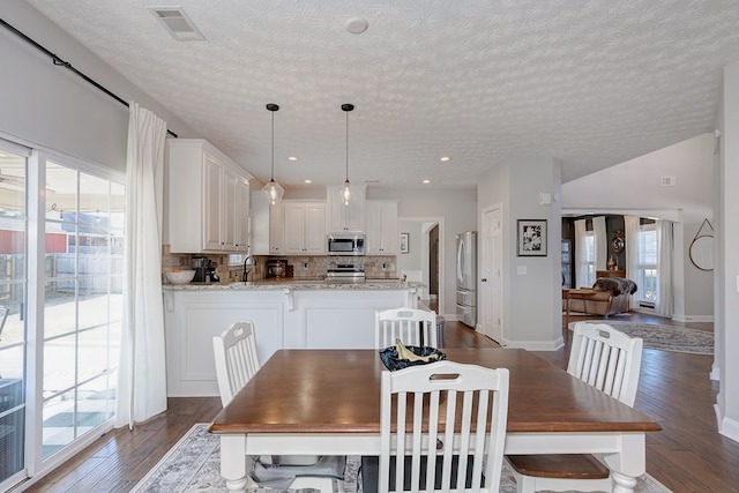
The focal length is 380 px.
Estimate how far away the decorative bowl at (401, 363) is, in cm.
178.3
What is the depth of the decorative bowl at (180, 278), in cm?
340.8
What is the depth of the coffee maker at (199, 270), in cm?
402.0
